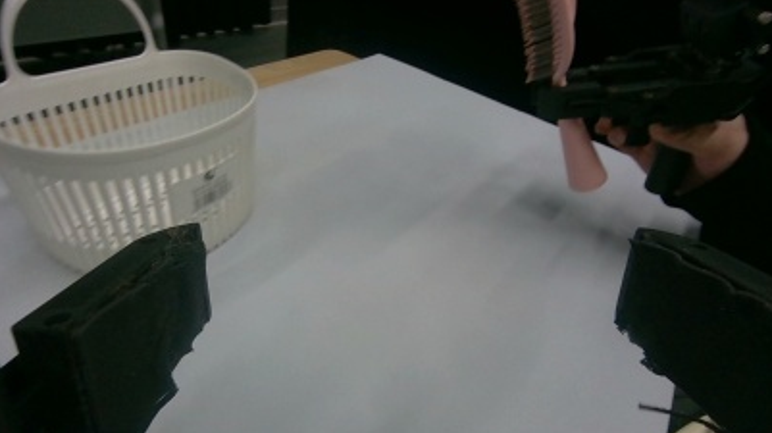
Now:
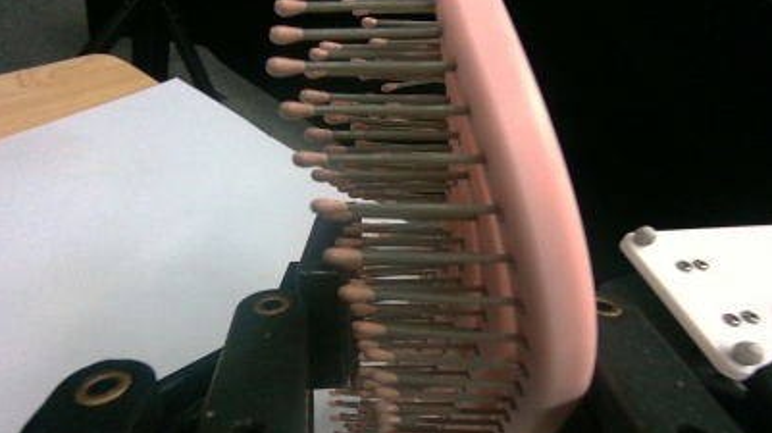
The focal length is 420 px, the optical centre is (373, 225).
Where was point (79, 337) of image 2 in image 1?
[356, 150]
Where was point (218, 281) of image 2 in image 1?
[425, 139]
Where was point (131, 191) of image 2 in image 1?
[366, 100]
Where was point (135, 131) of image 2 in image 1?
[361, 76]
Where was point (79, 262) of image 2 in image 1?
[348, 124]
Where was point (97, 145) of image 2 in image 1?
[342, 81]
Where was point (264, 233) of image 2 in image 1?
[449, 122]
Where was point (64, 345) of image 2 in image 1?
[349, 152]
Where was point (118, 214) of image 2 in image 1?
[361, 108]
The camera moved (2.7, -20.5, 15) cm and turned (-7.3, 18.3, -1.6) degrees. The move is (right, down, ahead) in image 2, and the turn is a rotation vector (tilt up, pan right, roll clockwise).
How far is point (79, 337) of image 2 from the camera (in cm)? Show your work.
Same point in image 1: (356, 150)
Lens distortion: small
Corrected for the turn = (356, 150) rotated by (7.3, -18.3, 1.6) degrees = (215, 83)
Disparity in y = 83 − 337 = -254 px
Pixels from centre = 83 − 225 = -142 px
Depth = (focal length × move down − pixels from centre × move ahead) / disparity = (420 × (-20.5) − (-142) × 15) / (-254) = (-8610 − (-2130)) / (-254) = -6480 / (-254) = 25.5 cm
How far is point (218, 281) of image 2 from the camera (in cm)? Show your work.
Same point in image 1: (425, 139)
Lens distortion: small
Corrected for the turn = (425, 139) rotated by (7.3, -18.3, 1.6) degrees = (292, 79)
Disparity in y = 79 − 281 = -202 px
Pixels from centre = 79 − 225 = -146 px
Depth = (focal length × move down − pixels from centre × move ahead) / disparity = (420 × (-20.5) − (-146) × 15) / (-202) = (-8610 − (-2190)) / (-202) = -6420 / (-202) = 31.8 cm
